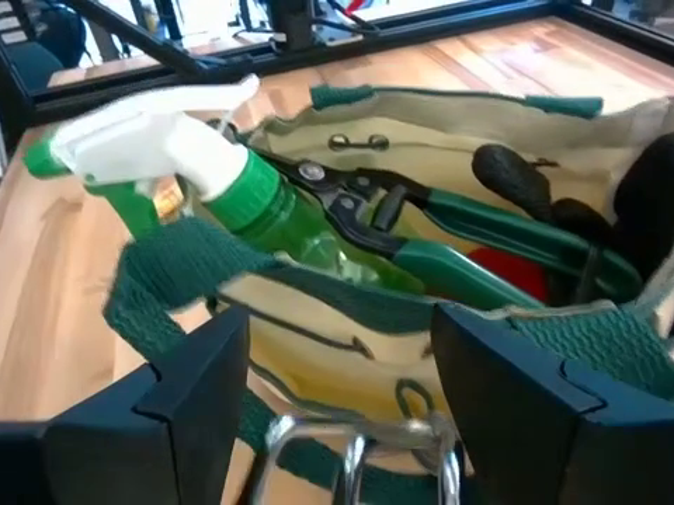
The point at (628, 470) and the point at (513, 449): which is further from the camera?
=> point at (513, 449)
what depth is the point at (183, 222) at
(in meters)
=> 0.127
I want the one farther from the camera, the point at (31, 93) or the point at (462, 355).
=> point at (31, 93)
